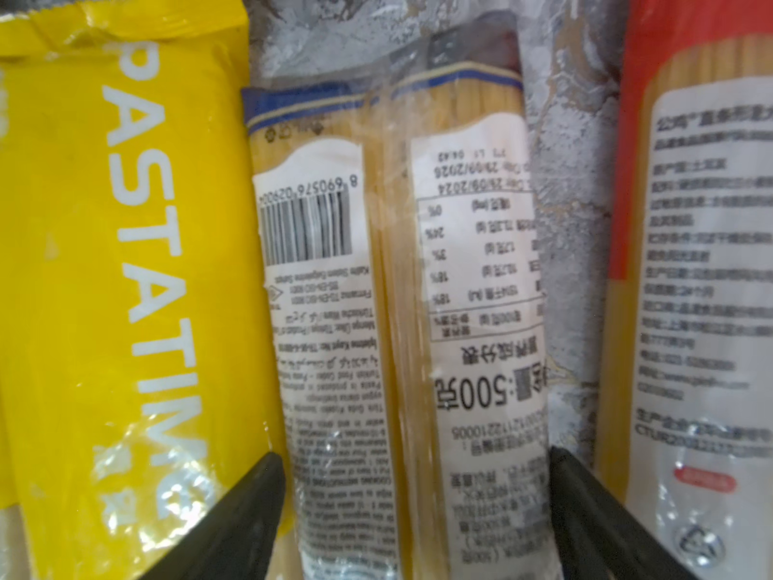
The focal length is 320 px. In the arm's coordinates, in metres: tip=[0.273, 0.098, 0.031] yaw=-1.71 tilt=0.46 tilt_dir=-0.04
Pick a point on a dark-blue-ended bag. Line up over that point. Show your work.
Dark-blue-ended bag: at (394, 241)
Going straight down, the gripper lands at: (416, 471)
Gap right in the image ≈ -0.006 m
Gap up in the image ≈ 0.062 m
Image right, in the arm's axes = (cos(yaw), sin(yaw)) = (cos(-1.71), sin(-1.71)) = (-0.139, -0.990)
Image up, in the arm's axes = (-sin(yaw), cos(yaw)) = (0.990, -0.139)
Move = gap right × image right + gap up × image up = -0.006 × (-0.139, -0.990) + 0.062 × (0.990, -0.139) = (0.062, -0.003) m
Target = tip + move = (0.273, 0.098) + (0.062, -0.003) = (0.335, 0.095) m
Distance to move = √(0.062² + (-0.003)²) = 0.062 m
Lined up before moving (within 0.02 m)? 0.062 ≥ 0.02, so no
